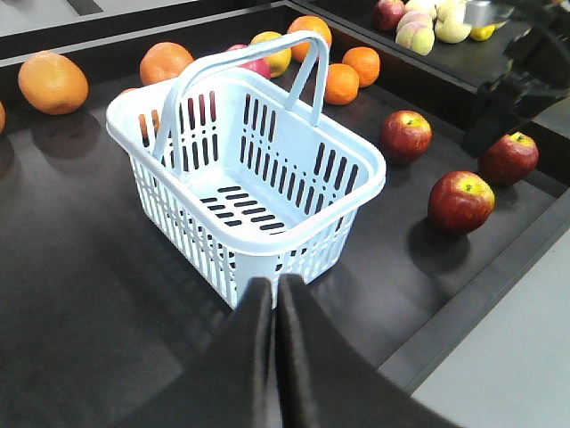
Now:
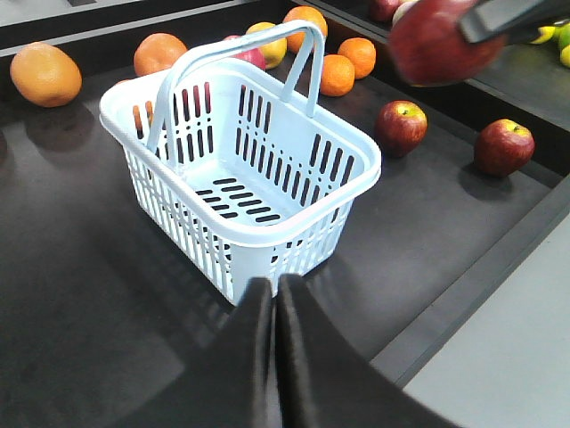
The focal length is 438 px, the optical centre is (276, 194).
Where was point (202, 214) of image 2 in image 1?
[206, 222]
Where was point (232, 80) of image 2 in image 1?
[237, 89]
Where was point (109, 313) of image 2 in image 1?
[114, 320]
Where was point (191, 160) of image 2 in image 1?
[196, 168]
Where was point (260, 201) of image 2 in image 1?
[264, 209]
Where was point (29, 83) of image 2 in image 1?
[36, 91]
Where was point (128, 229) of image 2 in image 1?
[133, 236]
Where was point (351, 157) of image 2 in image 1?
[355, 166]
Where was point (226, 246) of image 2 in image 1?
[231, 254]
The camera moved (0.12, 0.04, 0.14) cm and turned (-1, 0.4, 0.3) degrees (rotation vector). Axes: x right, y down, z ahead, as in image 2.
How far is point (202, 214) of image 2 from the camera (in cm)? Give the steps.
In image 1: (206, 222)
Lens distortion: small
Corrected for the turn = (206, 222) rotated by (1, -0.4, -0.3) degrees = (203, 215)
Shift in x = 203 − 202 = 1 px, too small to triangulate
Estimated depth ≈ 35.9 cm
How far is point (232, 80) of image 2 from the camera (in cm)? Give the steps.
In image 1: (237, 89)
Lens distortion: small
Corrected for the turn = (237, 89) rotated by (1, -0.4, -0.3) degrees = (233, 81)
Shift in x = 233 − 232 = 1 px, too small to triangulate
Estimated depth ≈ 55.1 cm
